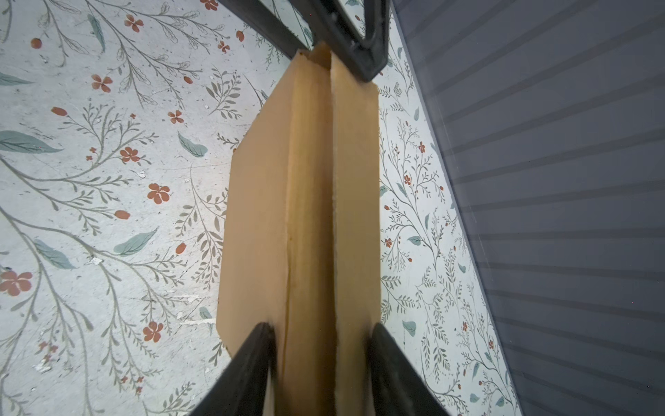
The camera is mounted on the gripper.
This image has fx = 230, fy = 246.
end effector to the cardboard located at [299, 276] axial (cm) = 1.0
